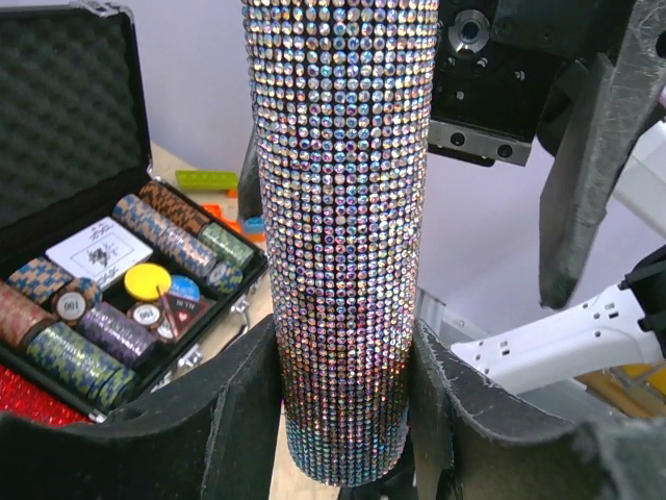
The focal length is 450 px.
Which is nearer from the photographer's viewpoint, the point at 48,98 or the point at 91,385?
the point at 91,385

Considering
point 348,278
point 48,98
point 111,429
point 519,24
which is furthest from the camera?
point 48,98

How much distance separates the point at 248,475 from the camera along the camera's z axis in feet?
0.337

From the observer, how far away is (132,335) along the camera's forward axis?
0.463 metres

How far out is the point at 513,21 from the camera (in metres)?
0.148

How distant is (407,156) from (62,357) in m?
0.437

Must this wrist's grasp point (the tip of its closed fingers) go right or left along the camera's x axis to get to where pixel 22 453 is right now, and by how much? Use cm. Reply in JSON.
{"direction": "left", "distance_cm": 3.2}

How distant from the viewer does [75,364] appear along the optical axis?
1.388ft

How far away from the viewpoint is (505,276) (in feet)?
2.395

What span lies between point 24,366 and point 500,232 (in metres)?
0.616

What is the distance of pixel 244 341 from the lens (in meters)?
0.120

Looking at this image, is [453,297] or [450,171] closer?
[450,171]

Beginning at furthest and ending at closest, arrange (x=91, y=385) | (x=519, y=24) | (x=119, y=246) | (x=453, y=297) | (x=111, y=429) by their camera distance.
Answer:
(x=453, y=297) → (x=119, y=246) → (x=91, y=385) → (x=519, y=24) → (x=111, y=429)

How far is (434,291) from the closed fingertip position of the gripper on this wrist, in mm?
667

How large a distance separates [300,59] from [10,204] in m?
0.524

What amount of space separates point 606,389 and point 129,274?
0.834m

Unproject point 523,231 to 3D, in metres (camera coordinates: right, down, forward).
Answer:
(0.299, -0.028, 0.676)

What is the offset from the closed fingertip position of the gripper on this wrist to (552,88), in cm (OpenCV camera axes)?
(7.7, -8.6, 1.1)

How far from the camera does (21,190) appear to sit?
1.618 ft

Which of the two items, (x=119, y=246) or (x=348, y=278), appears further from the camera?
(x=119, y=246)

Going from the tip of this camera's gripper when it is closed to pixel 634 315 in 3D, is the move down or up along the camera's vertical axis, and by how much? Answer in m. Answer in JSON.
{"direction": "down", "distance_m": 0.033}

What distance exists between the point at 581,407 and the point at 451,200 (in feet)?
1.517

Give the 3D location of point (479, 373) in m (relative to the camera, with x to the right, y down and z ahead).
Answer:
(0.032, 0.027, 0.094)

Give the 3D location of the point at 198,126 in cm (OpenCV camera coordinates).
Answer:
(-21.7, -20.0, 74.6)

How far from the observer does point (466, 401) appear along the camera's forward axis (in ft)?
0.259

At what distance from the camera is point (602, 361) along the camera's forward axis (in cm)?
39.5
